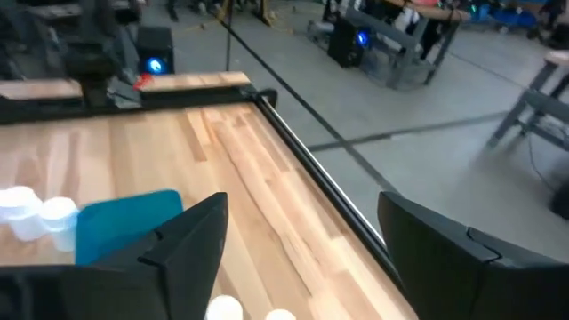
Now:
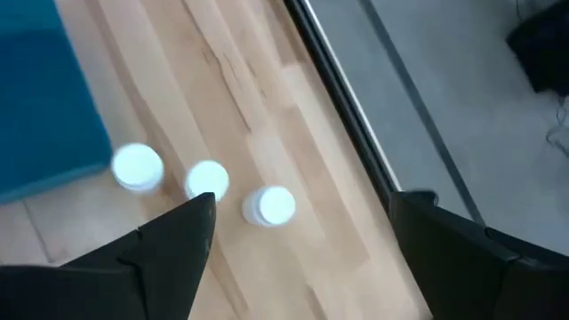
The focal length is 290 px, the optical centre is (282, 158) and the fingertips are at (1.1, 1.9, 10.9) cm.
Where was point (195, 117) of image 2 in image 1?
[263, 282]
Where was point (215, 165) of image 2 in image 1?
[285, 311]
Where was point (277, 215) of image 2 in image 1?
out of view
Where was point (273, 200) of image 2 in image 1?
out of view
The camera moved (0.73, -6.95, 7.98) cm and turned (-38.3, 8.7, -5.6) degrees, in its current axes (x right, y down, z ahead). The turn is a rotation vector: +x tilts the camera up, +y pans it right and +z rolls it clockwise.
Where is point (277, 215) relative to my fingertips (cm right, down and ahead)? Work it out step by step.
Match in image 1: out of view, so can't triangulate
Estimated depth ≈ 27.1 cm
Right of the camera = (x − centre x) × depth ÷ focal length = (277 − 282) × 27.1 ÷ 290 = -0.5 cm
Down from the camera = (y − centre y) × depth ÷ focal length = (215 − 158) × 27.1 ÷ 290 = 5.3 cm
Offset = (right, down, depth) − fingertips = (-0.5, 5.3, 27.1) − (1.1, 1.9, 10.9) = (-1.6, 3.4, 16.2) cm
Is that point where the fingertips would close? no
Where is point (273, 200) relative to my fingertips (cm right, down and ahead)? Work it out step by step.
Match in image 1: out of view, so can't triangulate
Estimated depth ≈ 27.3 cm
Right of the camera = (x − centre x) × depth ÷ focal length = (273 − 282) × 27.3 ÷ 290 = -0.8 cm
Down from the camera = (y − centre y) × depth ÷ focal length = (200 − 158) × 27.3 ÷ 290 = 4.0 cm
Offset = (right, down, depth) − fingertips = (-0.8, 4.0, 27.3) − (1.1, 1.9, 10.9) = (-1.9, 2.1, 16.4) cm
Is that point where the fingertips would close? no
